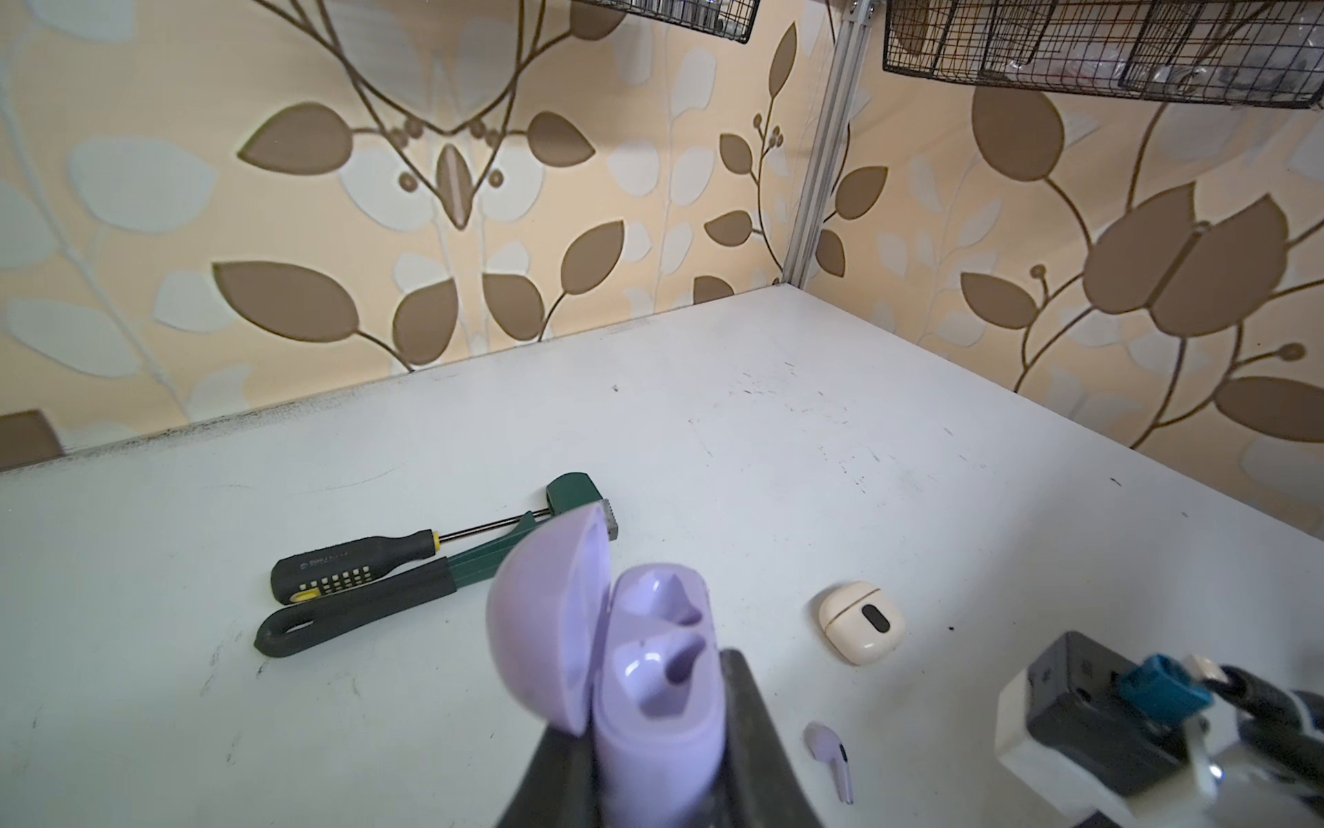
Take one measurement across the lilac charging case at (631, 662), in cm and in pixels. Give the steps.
Physical size ≈ 3.1 cm
Edge pixels: (549, 723), (709, 606)
Apparent size = sqrt((709 - 549)^2 + (723 - 606)^2) = 198 px
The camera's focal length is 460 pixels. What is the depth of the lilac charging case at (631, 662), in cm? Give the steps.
Depth = focal length * physical size / apparent size = 460 * 3.1 / 198 = 7.2 cm
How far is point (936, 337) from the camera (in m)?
0.719
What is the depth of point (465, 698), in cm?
26.1
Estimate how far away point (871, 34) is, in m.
0.679
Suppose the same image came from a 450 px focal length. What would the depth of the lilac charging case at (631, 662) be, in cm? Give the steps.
Depth = focal length * physical size / apparent size = 450 * 3.1 / 198 = 7.0 cm
